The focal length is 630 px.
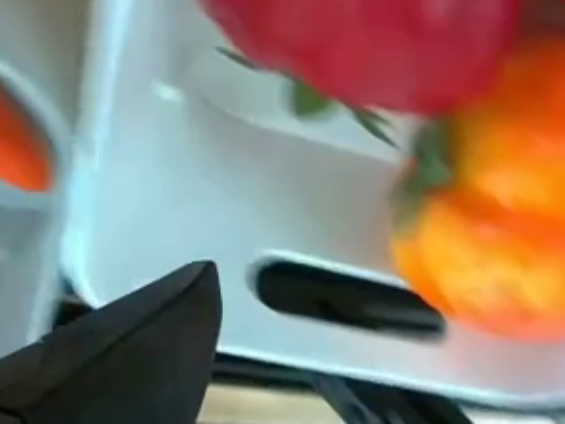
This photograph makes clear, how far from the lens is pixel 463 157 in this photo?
14.0cm

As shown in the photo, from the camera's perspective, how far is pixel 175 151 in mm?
193

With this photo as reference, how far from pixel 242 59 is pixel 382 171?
0.193ft

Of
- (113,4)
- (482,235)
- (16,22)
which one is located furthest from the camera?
(482,235)

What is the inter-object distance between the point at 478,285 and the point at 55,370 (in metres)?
0.103

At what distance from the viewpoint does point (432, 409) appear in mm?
195

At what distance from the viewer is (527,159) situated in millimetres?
130

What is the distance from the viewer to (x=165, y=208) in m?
0.176

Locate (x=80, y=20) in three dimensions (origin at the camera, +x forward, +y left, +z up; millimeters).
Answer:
(125, 38, 37)

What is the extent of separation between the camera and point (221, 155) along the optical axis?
0.660 ft

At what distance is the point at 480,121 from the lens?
0.444ft

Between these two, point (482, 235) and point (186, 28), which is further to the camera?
point (186, 28)

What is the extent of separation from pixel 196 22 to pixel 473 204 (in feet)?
0.322

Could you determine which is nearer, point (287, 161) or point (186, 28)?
point (186, 28)

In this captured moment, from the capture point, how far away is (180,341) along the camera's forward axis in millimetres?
95

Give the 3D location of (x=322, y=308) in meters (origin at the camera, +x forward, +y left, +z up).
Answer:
(0.183, -0.012, -0.028)

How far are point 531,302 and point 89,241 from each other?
102mm

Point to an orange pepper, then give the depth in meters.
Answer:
(544, 198), 0.132 meters
